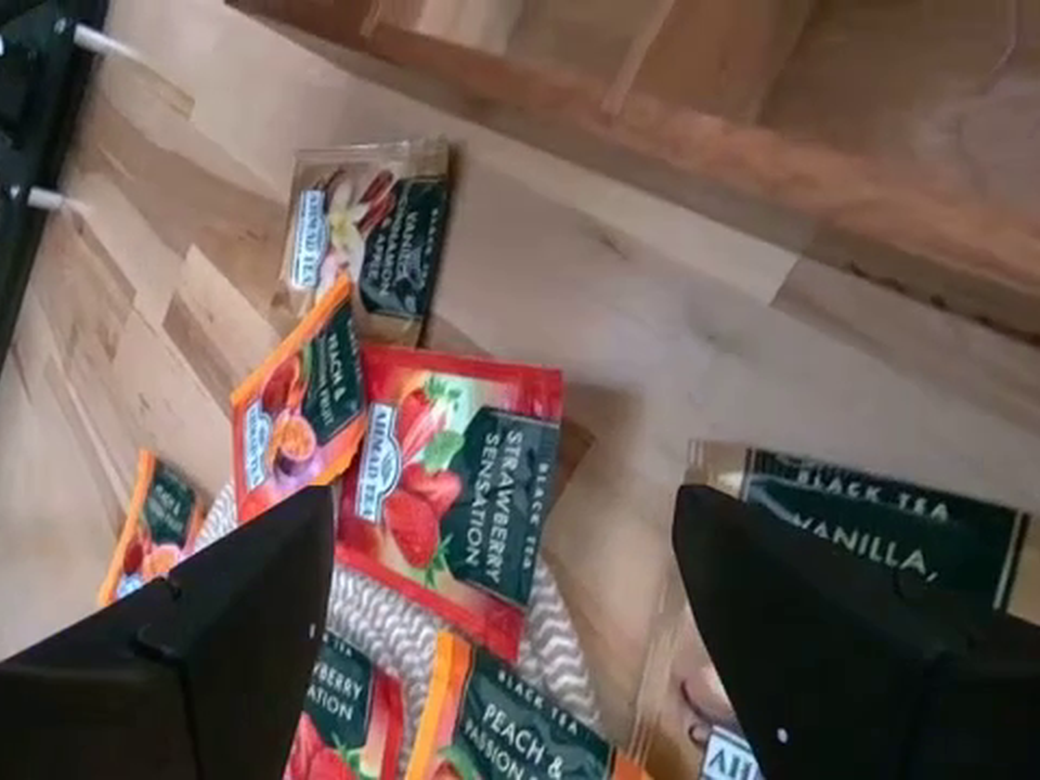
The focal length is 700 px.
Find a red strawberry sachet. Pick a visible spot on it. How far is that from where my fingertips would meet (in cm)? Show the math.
Where the fingertips would meet: at (518, 510), depth ≈ 10.9 cm
Red strawberry sachet: at (449, 477), depth ≈ 17.3 cm
Ahead = object depth − fingertip depth = 17.3 − 10.9 = 6.4 cm
Right of the fingertips ≈ -1.1 cm
Down from the fingertips ≈ 0.3 cm
Total distance = √(ahead² + right² + down²) = √(6.4² + (-1.1)² + 0.3²) = 6.5 cm
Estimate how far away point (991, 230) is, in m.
0.078
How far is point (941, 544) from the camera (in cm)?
11.4
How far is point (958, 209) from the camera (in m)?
0.080
